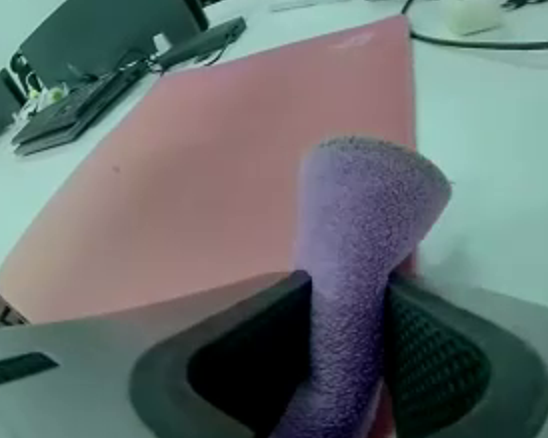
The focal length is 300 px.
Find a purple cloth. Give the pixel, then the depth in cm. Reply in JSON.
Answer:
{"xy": [351, 285], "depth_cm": 9.0}

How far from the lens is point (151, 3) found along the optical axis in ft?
1.822

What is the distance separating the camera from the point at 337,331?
0.095 meters

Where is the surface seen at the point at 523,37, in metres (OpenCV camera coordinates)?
(0.216, -0.148, 0.170)

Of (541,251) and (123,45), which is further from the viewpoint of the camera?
(123,45)

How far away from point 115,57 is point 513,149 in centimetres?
91.9

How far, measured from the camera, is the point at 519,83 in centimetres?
14.9

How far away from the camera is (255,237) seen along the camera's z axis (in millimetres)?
190

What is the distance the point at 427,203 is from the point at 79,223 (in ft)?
1.111

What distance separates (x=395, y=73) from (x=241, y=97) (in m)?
0.173

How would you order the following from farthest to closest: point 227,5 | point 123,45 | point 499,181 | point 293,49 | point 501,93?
point 227,5 → point 123,45 → point 293,49 → point 501,93 → point 499,181

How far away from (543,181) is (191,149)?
28.6 cm

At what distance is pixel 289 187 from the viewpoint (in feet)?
0.661

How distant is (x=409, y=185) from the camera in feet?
0.316

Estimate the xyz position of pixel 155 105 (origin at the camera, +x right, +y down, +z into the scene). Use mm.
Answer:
(-184, -159, 429)

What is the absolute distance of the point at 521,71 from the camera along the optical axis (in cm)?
15.2

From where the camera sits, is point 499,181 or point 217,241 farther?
point 217,241

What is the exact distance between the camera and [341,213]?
0.098 meters
